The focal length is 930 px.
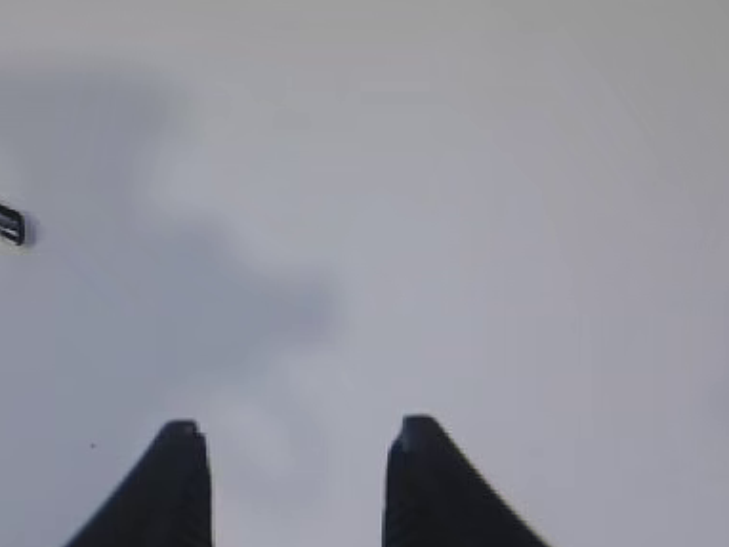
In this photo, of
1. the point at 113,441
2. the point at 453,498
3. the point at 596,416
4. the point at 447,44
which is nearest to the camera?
the point at 453,498

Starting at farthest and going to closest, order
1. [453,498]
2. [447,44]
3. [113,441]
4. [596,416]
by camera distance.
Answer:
1. [447,44]
2. [596,416]
3. [113,441]
4. [453,498]

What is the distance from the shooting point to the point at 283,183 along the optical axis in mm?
404

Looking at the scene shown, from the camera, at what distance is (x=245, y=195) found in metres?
0.399

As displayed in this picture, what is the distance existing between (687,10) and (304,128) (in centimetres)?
19.9

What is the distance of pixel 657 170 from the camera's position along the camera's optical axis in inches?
17.24

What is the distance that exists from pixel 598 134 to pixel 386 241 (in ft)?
0.373

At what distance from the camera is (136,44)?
0.407 metres

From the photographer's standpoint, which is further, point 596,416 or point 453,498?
point 596,416

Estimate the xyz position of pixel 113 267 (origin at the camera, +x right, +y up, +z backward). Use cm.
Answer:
(-10.4, 0.2, -38.1)

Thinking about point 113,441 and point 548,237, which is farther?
point 548,237

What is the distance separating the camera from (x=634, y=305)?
0.420m

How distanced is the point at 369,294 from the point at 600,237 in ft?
0.356

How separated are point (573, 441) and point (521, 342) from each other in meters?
0.046

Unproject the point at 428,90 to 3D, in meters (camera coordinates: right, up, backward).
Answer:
(0.029, 0.084, -0.427)

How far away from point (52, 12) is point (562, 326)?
0.858ft

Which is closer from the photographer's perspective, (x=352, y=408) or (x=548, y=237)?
(x=352, y=408)

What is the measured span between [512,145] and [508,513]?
0.350 metres

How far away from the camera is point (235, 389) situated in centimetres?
37.9

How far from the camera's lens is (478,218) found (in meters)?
0.416

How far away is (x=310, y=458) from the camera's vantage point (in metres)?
0.378

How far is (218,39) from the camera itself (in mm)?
415

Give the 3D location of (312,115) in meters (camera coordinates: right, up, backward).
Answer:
(-0.023, 0.071, -0.414)
